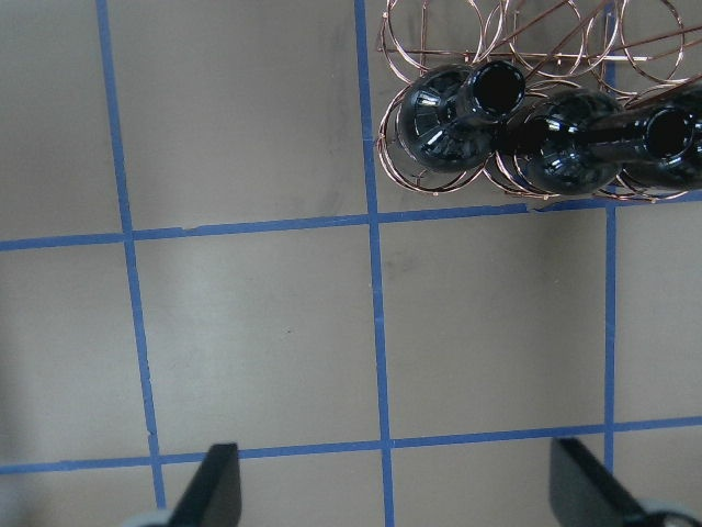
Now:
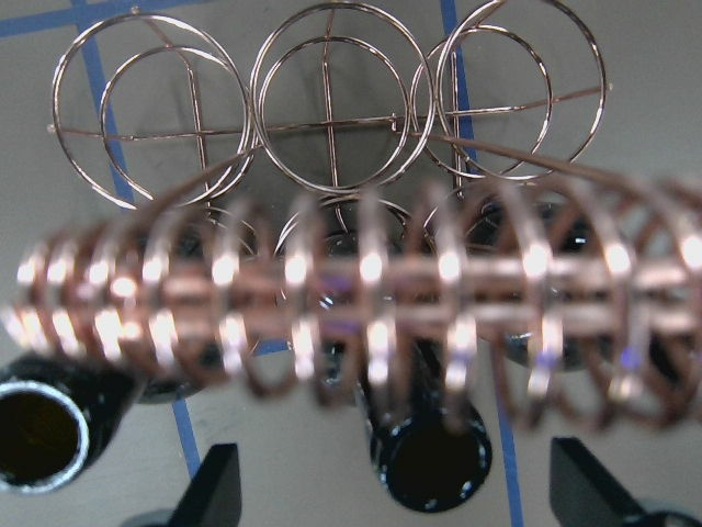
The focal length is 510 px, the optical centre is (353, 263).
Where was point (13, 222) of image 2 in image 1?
[287, 102]
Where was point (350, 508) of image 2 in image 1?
[486, 349]
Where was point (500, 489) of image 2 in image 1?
[602, 352]
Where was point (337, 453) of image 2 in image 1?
[483, 304]
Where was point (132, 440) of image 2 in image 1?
[338, 271]
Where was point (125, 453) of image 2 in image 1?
[332, 281]
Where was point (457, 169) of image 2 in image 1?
hidden
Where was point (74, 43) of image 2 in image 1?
out of view
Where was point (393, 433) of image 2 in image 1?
[648, 121]
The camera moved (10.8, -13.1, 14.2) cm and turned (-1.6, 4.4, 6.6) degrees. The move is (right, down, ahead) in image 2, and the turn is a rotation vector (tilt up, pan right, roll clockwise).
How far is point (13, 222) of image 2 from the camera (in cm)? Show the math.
Same point in image 1: (287, 102)
Lens distortion: small
With the camera's turn undone = (287, 102) rotated by (1.6, -4.4, -6.6) degrees = (227, 95)
Disparity in x = 227 - 13 = 214 px
Pixels from centre = 227 - 353 = -126 px
Depth = (focal length * move right - pixels from centre * move ahead) / disparity = (510 * 10.8 - (-126) * 14.2) / 214 = (5508 - (-1789.2)) / 214 = 7297.2 / 214 = 34.1 cm
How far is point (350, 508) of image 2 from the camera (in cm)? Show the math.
Same point in image 1: (486, 349)
Lens distortion: small
With the camera's turn undone = (486, 349) rotated by (1.6, -4.4, -6.6) degrees = (453, 320)
Disparity in y = 320 - 508 = -188 px
Pixels from centre = 320 - 263 = 57 px
Depth = (focal length * move down - pixels from centre * move ahead) / disparity = (510 * (-13.1) - 57 * 14.2) / (-188) = (-6681 - 809.4) / (-188) = -7490.4 / (-188) = 39.8 cm
